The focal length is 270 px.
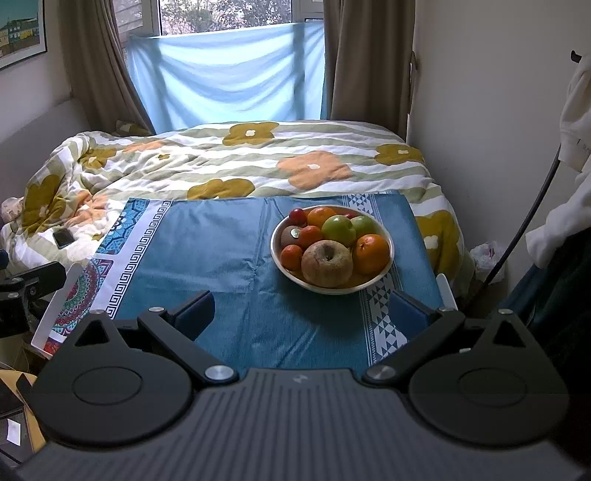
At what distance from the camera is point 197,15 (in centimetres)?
125.1

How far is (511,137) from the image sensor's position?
686 mm

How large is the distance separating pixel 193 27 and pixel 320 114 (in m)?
1.046

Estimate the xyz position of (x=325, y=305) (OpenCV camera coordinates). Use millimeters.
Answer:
(40, 115, 391)

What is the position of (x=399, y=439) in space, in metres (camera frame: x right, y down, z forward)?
(0.018, 0.038, 0.036)

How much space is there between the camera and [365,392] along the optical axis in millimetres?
50

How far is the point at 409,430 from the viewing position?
0.038m

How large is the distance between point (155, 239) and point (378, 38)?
4.978ft

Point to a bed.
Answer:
(259, 162)

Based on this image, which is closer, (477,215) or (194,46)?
(477,215)

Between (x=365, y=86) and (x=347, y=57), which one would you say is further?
(x=365, y=86)

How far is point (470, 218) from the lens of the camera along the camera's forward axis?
0.997 meters

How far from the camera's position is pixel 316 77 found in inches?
62.16

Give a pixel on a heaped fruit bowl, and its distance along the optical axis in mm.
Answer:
(388,255), 402 mm

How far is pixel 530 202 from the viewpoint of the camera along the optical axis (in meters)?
0.633

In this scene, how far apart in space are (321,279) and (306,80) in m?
1.578

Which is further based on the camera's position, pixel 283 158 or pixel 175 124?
pixel 175 124

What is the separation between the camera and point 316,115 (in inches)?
68.54

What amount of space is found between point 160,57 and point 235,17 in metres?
0.552
